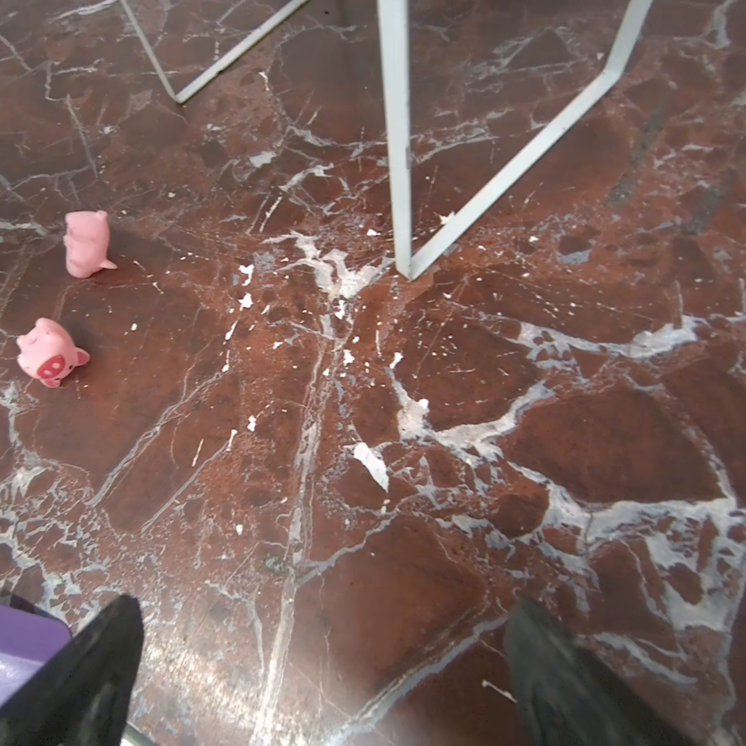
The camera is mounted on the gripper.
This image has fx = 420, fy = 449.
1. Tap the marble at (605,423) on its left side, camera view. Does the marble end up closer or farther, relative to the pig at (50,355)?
farther
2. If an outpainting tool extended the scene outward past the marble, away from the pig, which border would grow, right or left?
right
